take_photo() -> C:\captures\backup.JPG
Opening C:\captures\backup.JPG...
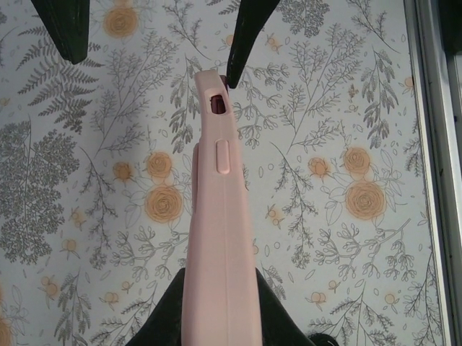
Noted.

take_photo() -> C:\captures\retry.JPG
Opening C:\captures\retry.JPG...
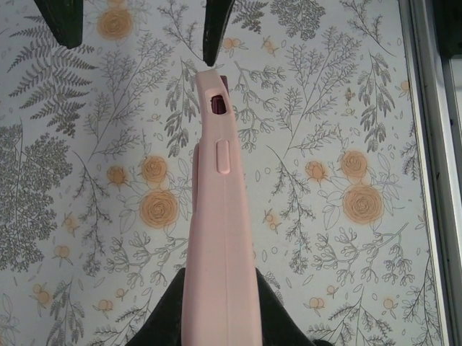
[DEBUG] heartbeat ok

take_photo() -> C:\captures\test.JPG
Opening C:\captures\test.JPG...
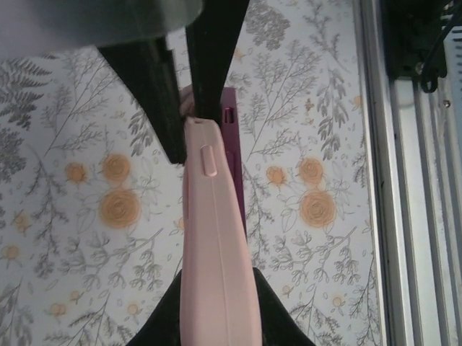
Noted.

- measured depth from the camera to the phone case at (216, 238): 6.8 centimeters
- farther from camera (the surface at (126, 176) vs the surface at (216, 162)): the surface at (126, 176)
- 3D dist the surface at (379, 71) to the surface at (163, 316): 39.3 centimeters
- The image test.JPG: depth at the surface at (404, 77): 37.5 centimeters
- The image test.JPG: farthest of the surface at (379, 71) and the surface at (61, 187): the surface at (379, 71)
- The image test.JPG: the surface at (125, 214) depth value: 30.1 centimeters
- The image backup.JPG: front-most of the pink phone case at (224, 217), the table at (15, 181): the pink phone case
